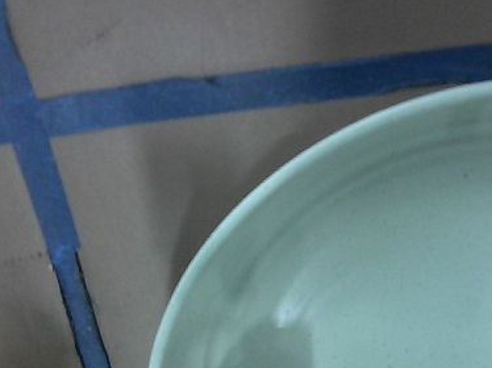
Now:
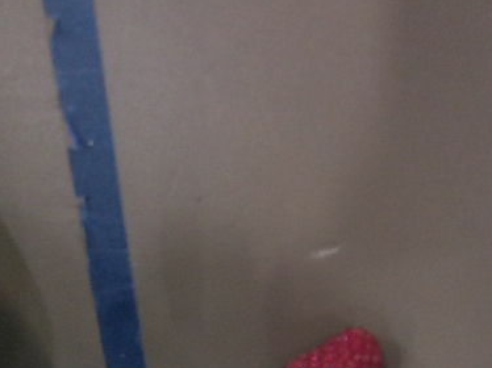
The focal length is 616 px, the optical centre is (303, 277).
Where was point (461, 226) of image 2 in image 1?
out of view
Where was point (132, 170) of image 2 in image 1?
out of view
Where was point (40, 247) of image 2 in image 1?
out of view
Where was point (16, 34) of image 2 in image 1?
out of view
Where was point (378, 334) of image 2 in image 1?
out of view
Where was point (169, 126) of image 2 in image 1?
out of view
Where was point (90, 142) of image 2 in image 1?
out of view
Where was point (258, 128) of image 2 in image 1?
out of view
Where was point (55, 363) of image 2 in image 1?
out of view
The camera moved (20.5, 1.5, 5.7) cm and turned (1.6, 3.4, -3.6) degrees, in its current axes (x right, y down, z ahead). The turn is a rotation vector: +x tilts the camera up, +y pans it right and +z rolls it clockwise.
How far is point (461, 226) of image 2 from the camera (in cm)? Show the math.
Match in image 1: out of view, so can't triangulate
Depth ≈ 14.4 cm
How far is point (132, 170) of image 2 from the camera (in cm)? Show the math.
Match in image 1: out of view, so can't triangulate
Depth ≈ 13.4 cm
